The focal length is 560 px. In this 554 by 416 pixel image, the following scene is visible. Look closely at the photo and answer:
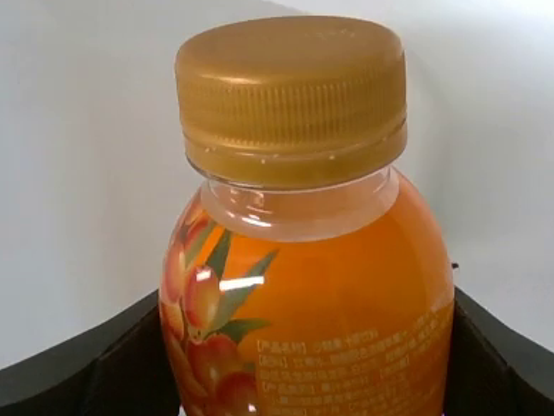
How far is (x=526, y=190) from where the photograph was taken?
34.6 cm

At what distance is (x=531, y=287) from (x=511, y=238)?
0.117 ft

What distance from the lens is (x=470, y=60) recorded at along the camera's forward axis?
1.149 feet

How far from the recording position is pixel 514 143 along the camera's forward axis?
34.3 cm

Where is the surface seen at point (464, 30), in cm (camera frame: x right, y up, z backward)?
(12.0, 11.3, -34.8)

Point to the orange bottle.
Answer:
[312, 302]

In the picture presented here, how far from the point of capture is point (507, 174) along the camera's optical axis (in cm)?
35.1

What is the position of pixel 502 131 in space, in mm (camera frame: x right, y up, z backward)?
(145, 49, -348)

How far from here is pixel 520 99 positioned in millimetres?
335

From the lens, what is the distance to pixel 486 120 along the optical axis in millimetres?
352

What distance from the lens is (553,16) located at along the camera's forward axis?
31.1cm

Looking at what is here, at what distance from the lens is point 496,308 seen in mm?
379
